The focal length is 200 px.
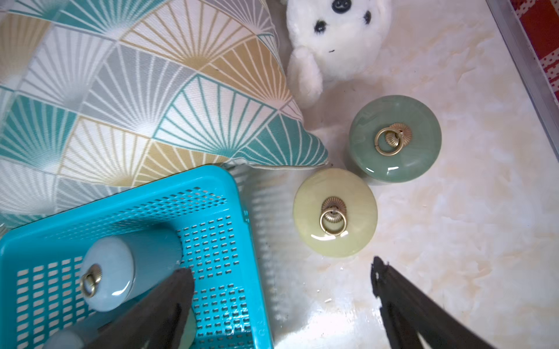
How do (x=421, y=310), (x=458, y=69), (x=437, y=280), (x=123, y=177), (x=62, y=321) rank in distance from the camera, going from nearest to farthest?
(x=421, y=310), (x=123, y=177), (x=437, y=280), (x=458, y=69), (x=62, y=321)

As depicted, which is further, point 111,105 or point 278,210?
point 278,210

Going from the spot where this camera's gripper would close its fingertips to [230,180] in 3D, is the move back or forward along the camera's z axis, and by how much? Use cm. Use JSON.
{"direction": "forward", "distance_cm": 10.0}

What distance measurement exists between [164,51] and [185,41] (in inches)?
0.82

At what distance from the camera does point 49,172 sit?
0.690 feet

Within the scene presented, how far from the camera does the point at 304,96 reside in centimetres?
24.6

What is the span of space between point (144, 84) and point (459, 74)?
373 millimetres

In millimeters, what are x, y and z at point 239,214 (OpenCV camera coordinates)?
(-39, 38, 190)

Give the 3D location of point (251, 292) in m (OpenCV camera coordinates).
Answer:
(-0.027, 0.103, 0.179)

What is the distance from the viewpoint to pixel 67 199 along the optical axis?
22.9 centimetres

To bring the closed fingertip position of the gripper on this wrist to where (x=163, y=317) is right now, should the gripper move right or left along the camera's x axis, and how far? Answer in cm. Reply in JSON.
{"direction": "left", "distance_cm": 4.6}

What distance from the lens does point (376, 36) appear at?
0.237 m

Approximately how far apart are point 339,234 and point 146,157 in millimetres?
202

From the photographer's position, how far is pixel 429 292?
0.235 metres

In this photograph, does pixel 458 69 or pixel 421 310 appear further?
pixel 458 69

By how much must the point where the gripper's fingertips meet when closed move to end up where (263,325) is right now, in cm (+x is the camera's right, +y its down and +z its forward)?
(-1.6, 7.6, 7.9)

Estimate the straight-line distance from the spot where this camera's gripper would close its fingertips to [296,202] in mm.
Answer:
109

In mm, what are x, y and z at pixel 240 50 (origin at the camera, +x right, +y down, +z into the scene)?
(-38, -108, 185)

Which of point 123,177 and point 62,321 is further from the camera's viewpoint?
point 62,321

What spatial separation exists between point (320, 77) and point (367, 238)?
17.8 centimetres

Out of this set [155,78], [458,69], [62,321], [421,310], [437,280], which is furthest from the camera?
[62,321]

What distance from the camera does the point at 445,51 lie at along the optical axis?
0.266m

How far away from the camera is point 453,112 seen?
25.5cm

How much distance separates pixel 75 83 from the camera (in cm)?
18.4

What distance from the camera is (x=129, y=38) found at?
17.5 centimetres

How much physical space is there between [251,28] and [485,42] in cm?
30.7

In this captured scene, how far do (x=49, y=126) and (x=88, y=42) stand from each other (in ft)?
0.294
